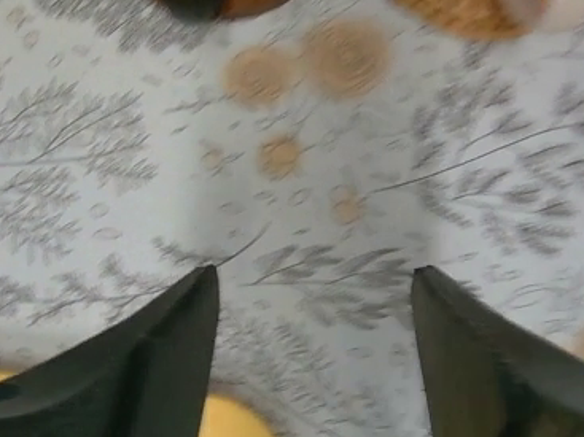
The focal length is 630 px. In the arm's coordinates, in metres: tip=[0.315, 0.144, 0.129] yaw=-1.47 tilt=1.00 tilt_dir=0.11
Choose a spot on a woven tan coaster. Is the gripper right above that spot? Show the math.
Woven tan coaster: at (459, 5)
Spot straight below the gripper: (322, 282)
Offset right in the image ≈ 0.063 m
Offset up in the image ≈ 0.124 m
Image right, in the arm's axes = (cos(yaw), sin(yaw)) = (cos(-1.47), sin(-1.47)) = (0.101, -0.995)
Image up, in the arm's axes = (-sin(yaw), cos(yaw)) = (0.995, 0.101)
Move = offset right * image right + offset up * image up = 0.063 * (0.101, -0.995) + 0.124 * (0.995, 0.101) = (0.130, -0.050) m
New position = tip + move = (0.315, 0.144) + (0.130, -0.050) = (0.445, 0.094) m
Distance to move = sqrt(0.130^2 + (-0.050)^2) = 0.139 m
Lined up (within 0.02 m)? 0.139 >= 0.02, so no
